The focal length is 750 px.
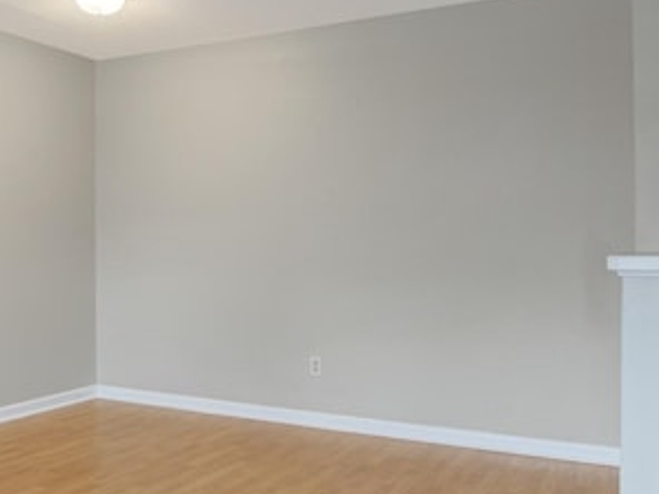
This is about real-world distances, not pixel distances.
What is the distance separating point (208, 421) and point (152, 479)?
1.24m

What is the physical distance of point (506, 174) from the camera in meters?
4.32

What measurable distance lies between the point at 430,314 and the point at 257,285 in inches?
47.2

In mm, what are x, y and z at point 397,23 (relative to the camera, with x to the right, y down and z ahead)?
(391, -1349, 4577)

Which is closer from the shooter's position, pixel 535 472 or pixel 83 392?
pixel 535 472

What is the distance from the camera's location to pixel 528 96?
4.27m

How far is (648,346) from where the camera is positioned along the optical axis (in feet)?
7.50

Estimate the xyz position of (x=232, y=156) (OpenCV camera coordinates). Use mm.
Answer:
(-677, -620, 5085)

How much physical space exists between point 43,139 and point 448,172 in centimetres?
276

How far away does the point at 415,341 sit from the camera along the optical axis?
14.9 feet

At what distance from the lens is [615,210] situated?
411 centimetres

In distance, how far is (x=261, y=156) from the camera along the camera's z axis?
4.99 metres

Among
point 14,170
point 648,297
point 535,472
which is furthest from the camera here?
point 14,170

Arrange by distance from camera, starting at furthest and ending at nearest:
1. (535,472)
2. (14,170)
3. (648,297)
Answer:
(14,170) > (535,472) > (648,297)

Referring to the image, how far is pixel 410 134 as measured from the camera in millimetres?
4548

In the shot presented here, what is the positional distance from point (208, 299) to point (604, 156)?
264cm

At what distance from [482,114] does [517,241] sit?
2.44ft

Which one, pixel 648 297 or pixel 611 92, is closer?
pixel 648 297

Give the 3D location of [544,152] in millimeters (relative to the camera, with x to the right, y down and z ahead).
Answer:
(1140, -516, 4240)

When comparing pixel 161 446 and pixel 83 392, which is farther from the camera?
pixel 83 392

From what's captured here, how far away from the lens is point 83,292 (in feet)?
17.8

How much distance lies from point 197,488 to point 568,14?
312 centimetres

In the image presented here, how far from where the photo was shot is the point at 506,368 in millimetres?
4319
